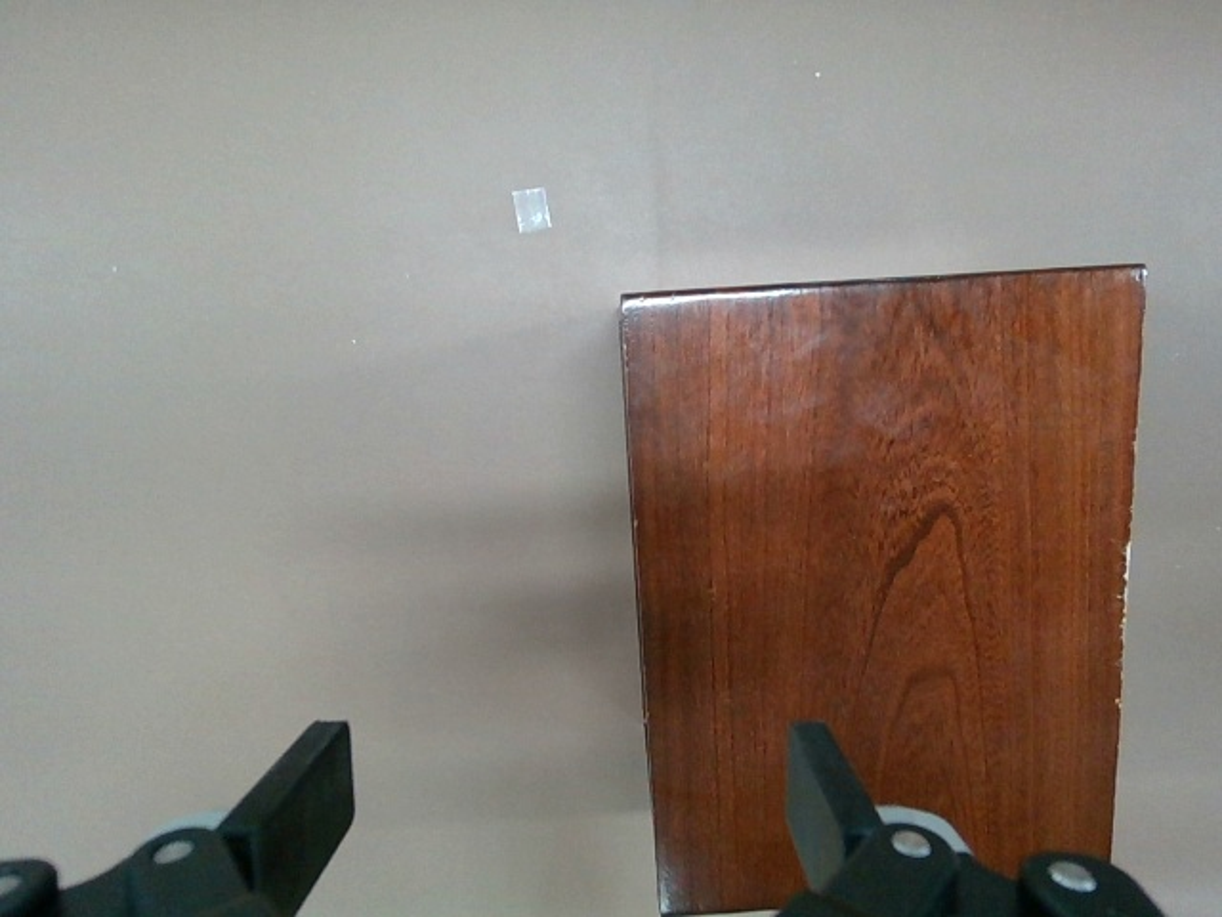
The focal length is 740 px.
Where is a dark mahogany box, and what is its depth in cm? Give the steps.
Location: (890, 574)
Edge pixels: (637, 605), (1125, 577)
Apparent span = sqrt((1125 - 637)^2 + (605 - 577)^2) = 489 px
True span: about 25.5 cm
Distance = focal length * true span / apparent span = 740 * 25.5 / 489 = 38.6 cm
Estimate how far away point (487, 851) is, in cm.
63.0
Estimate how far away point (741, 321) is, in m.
0.355
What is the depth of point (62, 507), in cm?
57.3
